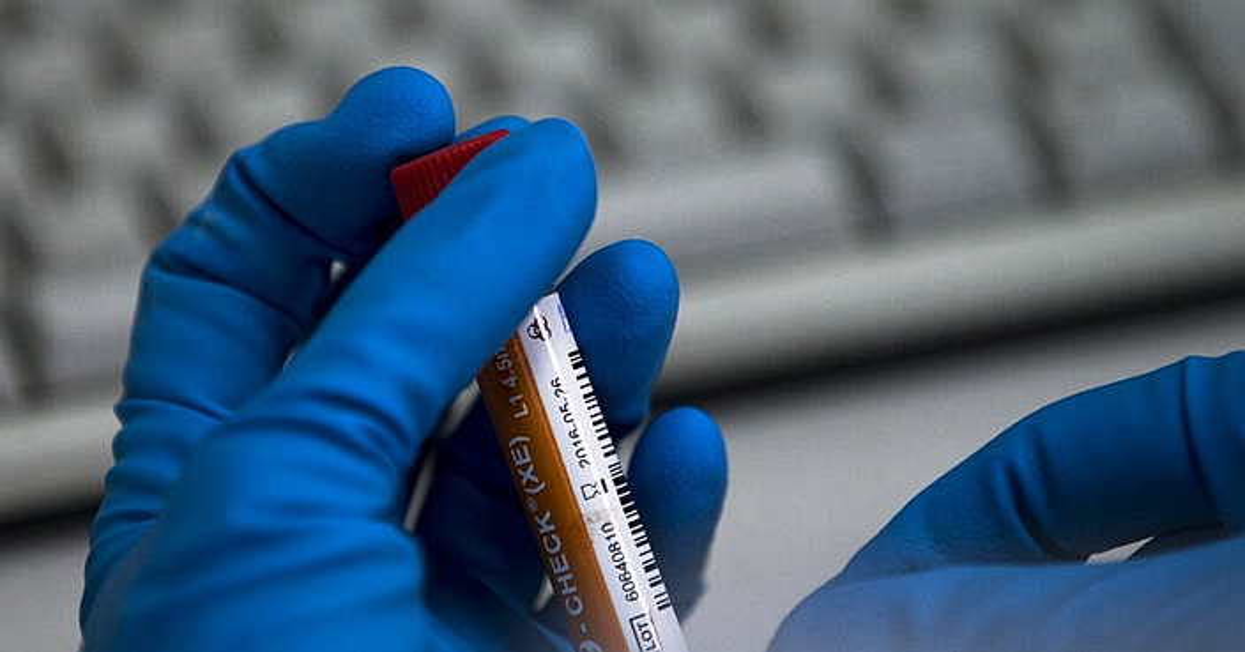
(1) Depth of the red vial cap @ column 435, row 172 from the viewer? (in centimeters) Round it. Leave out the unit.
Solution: 20
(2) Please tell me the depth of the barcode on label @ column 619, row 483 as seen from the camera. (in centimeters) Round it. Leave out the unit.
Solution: 20
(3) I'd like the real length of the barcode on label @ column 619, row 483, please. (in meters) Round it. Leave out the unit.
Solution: 0.03
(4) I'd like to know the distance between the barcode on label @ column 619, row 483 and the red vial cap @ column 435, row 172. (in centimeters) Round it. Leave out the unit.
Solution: 4
